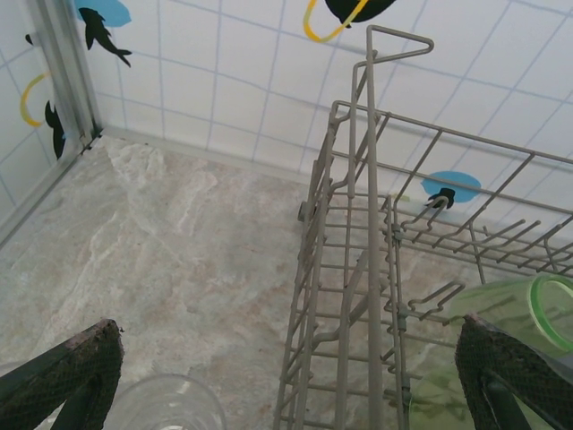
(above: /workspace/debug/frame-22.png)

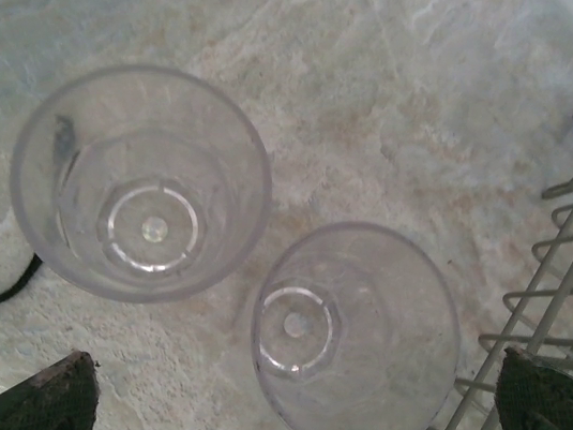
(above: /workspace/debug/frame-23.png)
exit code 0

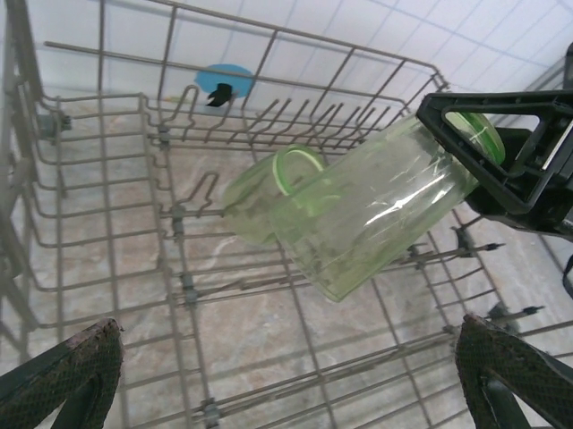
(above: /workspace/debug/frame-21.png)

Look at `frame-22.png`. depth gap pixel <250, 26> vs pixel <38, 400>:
34.5 centimeters
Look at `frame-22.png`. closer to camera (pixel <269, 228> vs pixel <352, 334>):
Pixel <352, 334>
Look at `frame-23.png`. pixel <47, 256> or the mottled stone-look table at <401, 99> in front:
Pixel <47, 256>
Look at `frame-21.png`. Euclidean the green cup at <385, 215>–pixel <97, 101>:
39.3 centimeters
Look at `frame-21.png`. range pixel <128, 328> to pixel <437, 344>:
36.7 centimeters
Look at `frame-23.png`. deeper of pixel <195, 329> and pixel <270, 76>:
Pixel <270, 76>
